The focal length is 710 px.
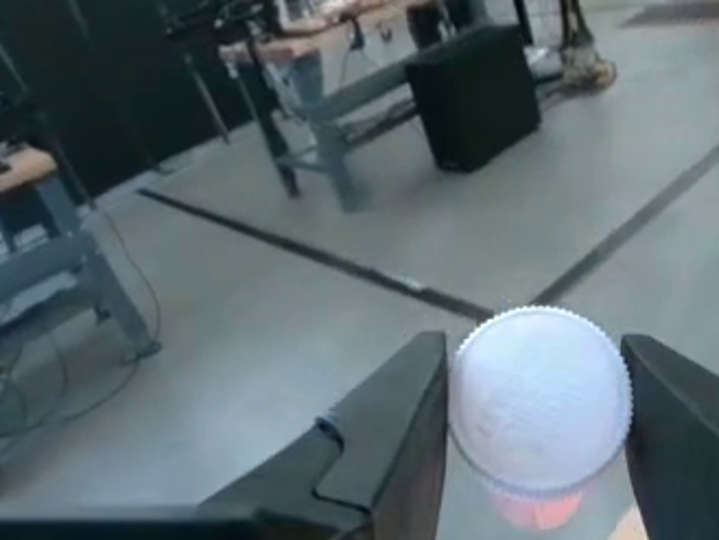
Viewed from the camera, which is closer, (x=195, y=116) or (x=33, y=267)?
(x=33, y=267)

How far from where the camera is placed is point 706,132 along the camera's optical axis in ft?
9.368

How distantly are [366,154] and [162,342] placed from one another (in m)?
1.659

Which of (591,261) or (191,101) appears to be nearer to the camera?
(591,261)

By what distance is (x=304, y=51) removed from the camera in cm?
307.0

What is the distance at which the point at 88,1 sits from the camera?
14.273 feet

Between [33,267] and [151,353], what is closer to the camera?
[33,267]

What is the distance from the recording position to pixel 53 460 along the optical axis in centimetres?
246.0

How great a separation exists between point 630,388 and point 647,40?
4.650m

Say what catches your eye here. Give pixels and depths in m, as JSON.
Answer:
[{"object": "small pink bottle", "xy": [538, 401], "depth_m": 0.096}]

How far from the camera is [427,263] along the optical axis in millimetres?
2724

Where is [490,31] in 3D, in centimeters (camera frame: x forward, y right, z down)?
(323.6, 61.6, -112.0)

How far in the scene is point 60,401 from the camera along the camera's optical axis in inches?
108.17

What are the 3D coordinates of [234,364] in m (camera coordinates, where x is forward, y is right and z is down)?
(2.575, -0.417, 0.324)

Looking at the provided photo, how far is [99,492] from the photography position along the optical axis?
87.42 inches

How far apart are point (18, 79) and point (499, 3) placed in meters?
2.783

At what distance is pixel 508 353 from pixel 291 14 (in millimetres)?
3577

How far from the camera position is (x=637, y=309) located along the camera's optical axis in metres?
2.028
